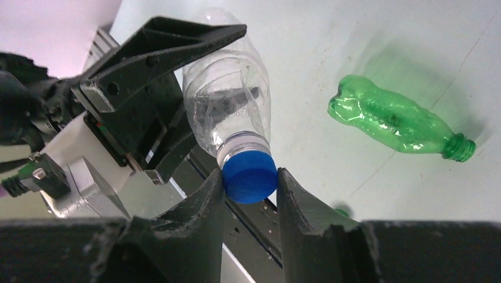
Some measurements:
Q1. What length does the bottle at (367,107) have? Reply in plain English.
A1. Best guess, 6.0 in.

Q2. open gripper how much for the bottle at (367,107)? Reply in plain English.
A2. Just about 2.2 in.

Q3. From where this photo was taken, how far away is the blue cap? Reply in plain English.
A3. The camera is 5.0 in from the blue cap.

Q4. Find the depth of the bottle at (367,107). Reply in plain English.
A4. Estimated at 11.3 in.

